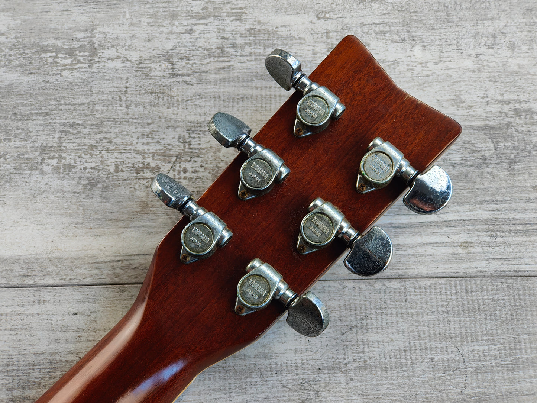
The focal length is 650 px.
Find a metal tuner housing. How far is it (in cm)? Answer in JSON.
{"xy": [397, 165], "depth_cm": 32.7}
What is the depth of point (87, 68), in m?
0.434
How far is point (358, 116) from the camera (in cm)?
34.6
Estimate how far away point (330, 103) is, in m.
0.336
